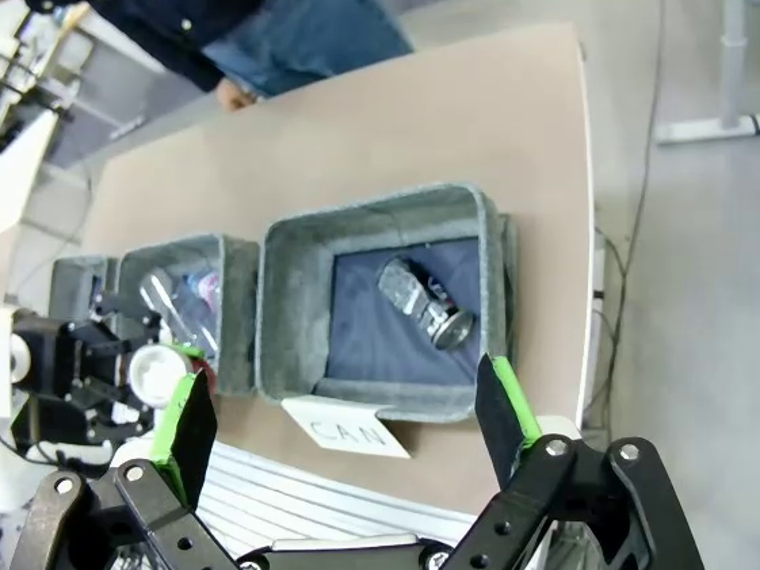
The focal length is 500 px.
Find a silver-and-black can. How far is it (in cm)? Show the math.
Pixel: (405, 283)
Endpoints: (387, 264), (464, 340)
Size in the image = sqrt((464 - 387)**2 + (340 - 264)**2) = 108 px
Real size ~ 11.9 cm
Depth = focal length * real size / size in the image = 500 * 11.9 / 108 = 55.1 cm
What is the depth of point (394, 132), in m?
0.665
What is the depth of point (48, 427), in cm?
41.2
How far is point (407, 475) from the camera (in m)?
0.516
